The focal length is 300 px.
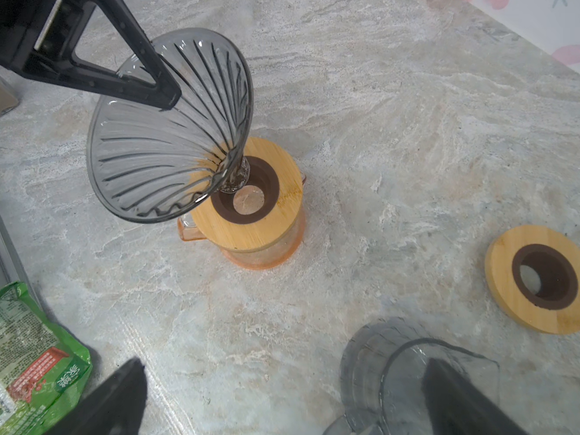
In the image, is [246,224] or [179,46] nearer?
[179,46]

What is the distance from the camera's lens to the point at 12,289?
30.6 centimetres

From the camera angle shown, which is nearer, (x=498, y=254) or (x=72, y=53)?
(x=72, y=53)

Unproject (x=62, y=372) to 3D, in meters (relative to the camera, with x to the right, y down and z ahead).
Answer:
(-0.220, 0.140, 0.287)

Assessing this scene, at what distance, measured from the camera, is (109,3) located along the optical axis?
14.8cm

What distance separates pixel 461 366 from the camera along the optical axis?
0.212 metres

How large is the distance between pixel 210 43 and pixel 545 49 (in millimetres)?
492

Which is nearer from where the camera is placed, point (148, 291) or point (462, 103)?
point (148, 291)

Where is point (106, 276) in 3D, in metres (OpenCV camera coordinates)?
(-0.207, 0.062, 0.332)

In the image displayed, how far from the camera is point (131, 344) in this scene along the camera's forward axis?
31.0 cm

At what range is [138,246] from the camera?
34.2cm

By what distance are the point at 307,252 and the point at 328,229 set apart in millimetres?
36

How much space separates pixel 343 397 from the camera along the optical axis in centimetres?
27.0

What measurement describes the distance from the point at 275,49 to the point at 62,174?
1.089 feet

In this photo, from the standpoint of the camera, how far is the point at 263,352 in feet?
0.999

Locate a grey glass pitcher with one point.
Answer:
(396, 381)

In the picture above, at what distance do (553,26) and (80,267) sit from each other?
67.5 cm

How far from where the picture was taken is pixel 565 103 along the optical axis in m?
0.391
